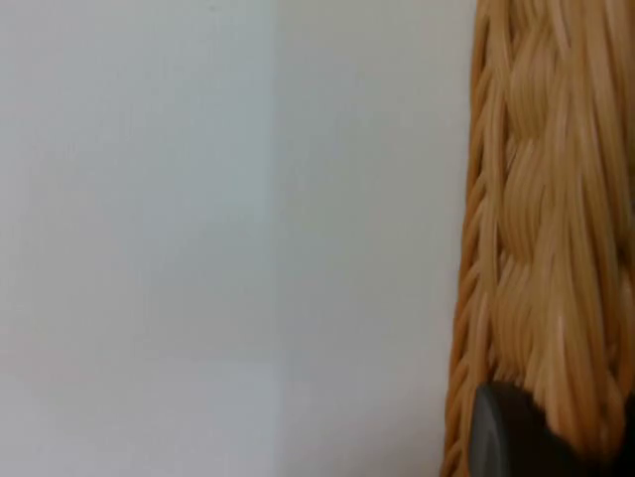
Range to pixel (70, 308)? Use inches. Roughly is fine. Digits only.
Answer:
5
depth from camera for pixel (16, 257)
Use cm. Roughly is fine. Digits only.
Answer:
12
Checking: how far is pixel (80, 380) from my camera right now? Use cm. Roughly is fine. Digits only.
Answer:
13
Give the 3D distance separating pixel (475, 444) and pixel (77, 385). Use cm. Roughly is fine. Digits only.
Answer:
8
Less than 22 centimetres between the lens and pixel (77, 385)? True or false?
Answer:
true
